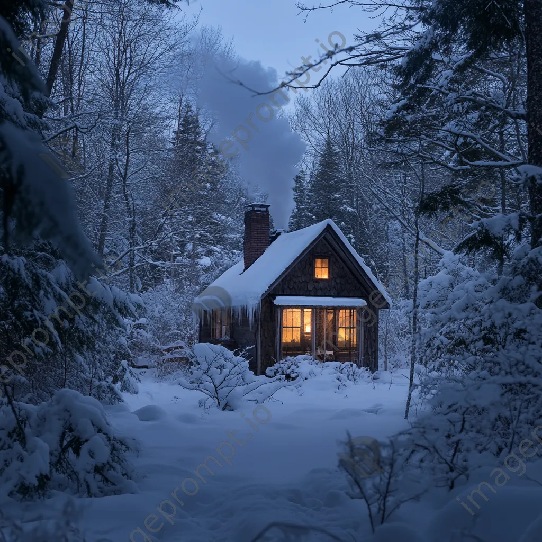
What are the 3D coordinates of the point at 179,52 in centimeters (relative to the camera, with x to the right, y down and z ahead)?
(-327, -784, 1695)

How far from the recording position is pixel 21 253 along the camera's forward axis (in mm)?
5086

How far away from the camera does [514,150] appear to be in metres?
14.0

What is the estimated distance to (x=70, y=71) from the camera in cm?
1435

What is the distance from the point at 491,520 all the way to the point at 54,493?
3.58m

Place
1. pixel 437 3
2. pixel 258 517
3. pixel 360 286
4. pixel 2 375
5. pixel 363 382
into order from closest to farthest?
1. pixel 258 517
2. pixel 2 375
3. pixel 437 3
4. pixel 363 382
5. pixel 360 286

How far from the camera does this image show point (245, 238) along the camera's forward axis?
782 inches

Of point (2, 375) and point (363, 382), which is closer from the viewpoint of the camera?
point (2, 375)

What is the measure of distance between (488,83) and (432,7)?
5614 millimetres

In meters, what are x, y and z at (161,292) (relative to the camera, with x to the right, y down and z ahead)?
(-4.69, 0.92, 20.20)

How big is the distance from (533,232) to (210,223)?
2465 centimetres

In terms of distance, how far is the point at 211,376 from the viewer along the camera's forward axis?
9766mm

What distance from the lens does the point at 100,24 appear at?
41.2ft

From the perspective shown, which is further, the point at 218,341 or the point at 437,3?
the point at 218,341

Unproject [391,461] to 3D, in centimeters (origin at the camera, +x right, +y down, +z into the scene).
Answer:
(85, 134, 333)

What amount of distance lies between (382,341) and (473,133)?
48.0 feet

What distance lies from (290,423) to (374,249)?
19998 millimetres

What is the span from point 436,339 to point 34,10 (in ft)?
22.8

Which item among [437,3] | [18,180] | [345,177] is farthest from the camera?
[345,177]

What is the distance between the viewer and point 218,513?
415 centimetres

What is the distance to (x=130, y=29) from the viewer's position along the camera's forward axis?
628 inches

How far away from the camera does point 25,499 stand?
155 inches
